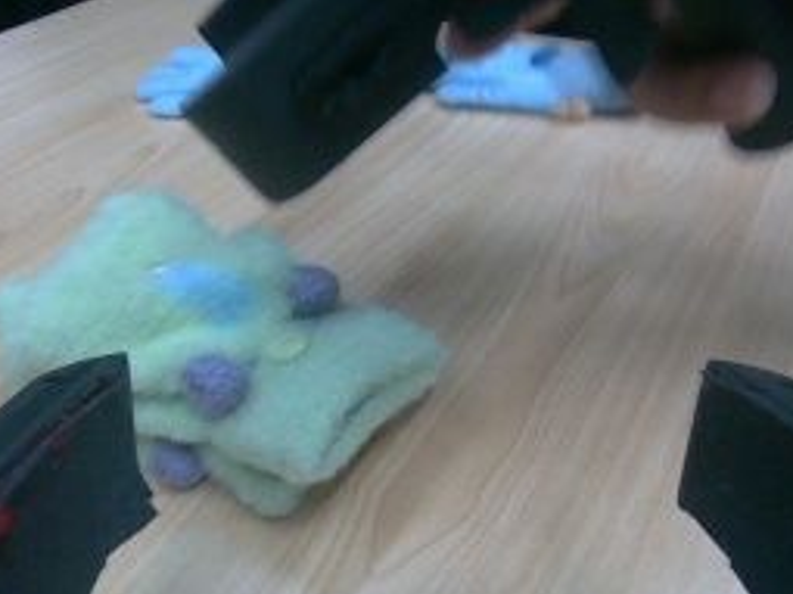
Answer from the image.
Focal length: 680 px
width of the purple bobble at pixel (213, 371) = 1.5 cm.
distance the purple bobble at pixel (213, 371) to the small glove at pixel (278, 371) = 1.7 cm.
